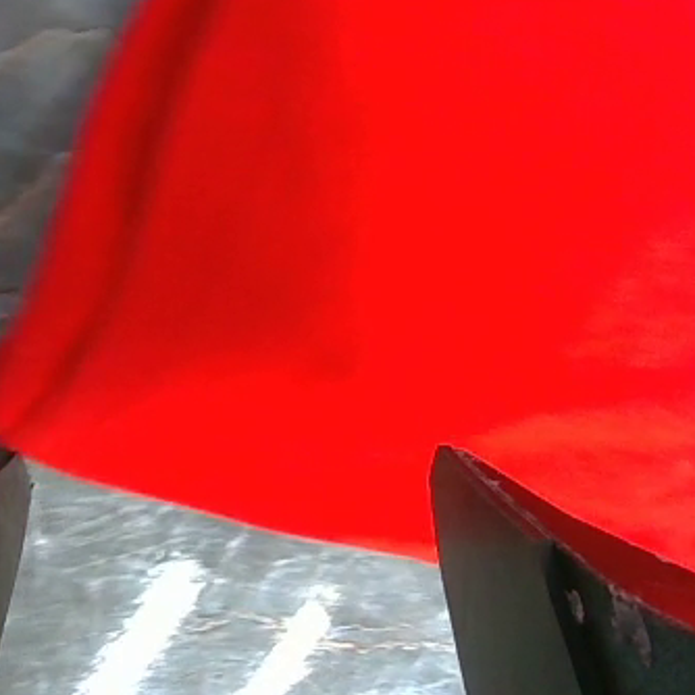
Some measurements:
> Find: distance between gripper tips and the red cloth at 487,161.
around 74 millimeters
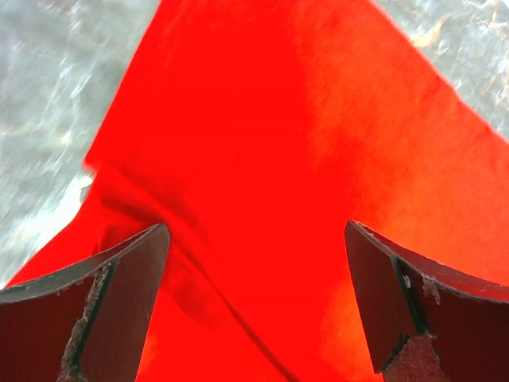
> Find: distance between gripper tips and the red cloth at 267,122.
around 65 millimeters
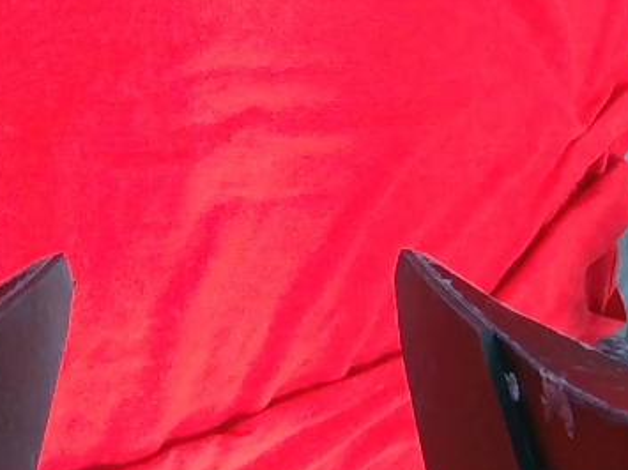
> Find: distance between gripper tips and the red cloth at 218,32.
around 122 millimeters
